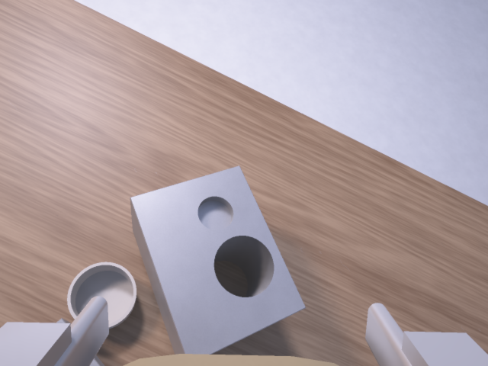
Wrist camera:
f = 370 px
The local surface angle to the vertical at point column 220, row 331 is 90 degrees.
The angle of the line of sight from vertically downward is 29 degrees.
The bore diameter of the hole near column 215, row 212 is 2.7cm.
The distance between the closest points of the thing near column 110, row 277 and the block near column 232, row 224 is 1.2cm.
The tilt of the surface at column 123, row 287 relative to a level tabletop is 0 degrees.
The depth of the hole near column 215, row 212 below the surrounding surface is 0.9cm.
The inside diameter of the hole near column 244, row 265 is 4.4cm.
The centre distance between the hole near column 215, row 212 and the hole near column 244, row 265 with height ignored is 4.3cm.
